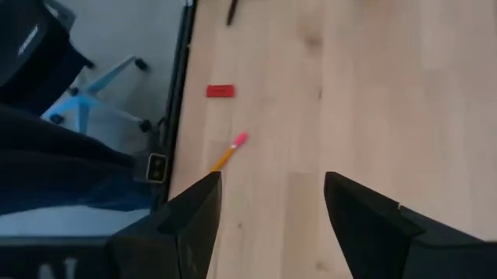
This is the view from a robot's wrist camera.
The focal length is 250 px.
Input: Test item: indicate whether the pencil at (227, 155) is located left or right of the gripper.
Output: Left.
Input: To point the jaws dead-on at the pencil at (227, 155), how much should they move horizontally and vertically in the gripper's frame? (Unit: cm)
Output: Left: 4.4 cm, then down: 11.1 cm.
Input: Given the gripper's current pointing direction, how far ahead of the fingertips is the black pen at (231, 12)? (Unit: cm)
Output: 41.2 cm.
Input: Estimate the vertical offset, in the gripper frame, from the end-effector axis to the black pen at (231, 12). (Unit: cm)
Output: Up: 11.1 cm.
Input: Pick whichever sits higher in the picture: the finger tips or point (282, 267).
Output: The finger tips.
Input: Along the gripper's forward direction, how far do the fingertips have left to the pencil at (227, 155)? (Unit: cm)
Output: 27.2 cm.
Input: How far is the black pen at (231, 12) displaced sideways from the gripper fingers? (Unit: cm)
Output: Left: 4.1 cm.
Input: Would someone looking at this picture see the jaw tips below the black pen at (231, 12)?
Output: Yes.
